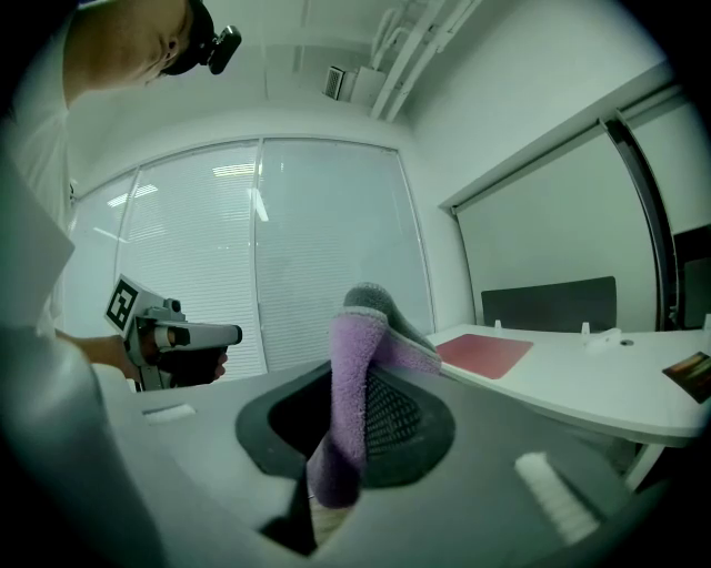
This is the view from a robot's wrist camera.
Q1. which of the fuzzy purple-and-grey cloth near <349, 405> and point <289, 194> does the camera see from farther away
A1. Point <289, 194>

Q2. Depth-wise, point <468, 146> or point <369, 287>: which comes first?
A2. Point <369, 287>

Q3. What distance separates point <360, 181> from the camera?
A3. 123.6cm

